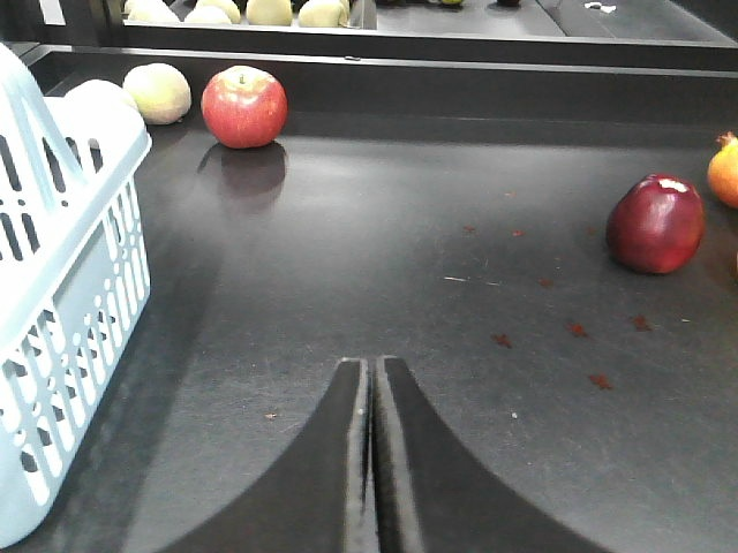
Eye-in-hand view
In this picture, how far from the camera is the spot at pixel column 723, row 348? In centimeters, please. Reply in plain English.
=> Along the camera's viewing axis, the spot at pixel column 723, row 348 is 45.3 centimetres out.
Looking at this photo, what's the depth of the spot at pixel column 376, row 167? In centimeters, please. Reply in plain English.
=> The camera's distance to the spot at pixel column 376, row 167 comes out to 68.3 centimetres.
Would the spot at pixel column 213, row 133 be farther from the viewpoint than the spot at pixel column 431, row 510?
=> Yes.
